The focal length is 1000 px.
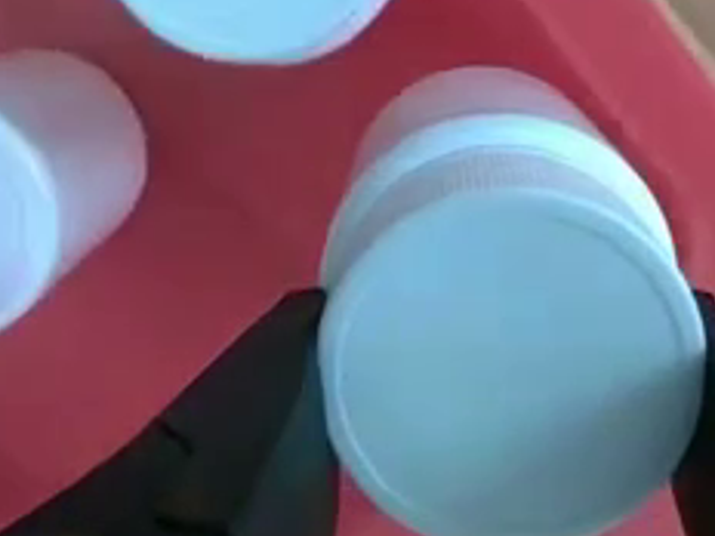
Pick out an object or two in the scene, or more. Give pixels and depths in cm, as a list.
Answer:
- white pill bottle [513, 343]: 8.9 cm

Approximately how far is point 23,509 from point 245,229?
80mm

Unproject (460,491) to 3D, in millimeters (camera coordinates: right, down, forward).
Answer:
(10, 20, 93)

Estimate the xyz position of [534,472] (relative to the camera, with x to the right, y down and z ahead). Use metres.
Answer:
(0.016, 0.018, 0.092)

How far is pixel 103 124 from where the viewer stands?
0.177 meters

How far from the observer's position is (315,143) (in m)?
0.195

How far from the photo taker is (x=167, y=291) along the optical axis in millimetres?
207

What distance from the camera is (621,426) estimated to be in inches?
3.55

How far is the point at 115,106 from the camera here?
187 millimetres

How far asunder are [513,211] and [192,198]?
124 mm

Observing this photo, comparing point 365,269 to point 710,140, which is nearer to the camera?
point 365,269

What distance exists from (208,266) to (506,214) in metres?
0.126

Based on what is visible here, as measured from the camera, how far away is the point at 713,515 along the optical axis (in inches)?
3.45

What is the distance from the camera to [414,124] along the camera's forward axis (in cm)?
11.6

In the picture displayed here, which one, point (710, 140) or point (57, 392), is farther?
point (57, 392)

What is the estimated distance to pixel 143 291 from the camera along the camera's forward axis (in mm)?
207

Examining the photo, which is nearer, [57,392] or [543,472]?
[543,472]

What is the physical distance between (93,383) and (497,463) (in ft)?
0.458
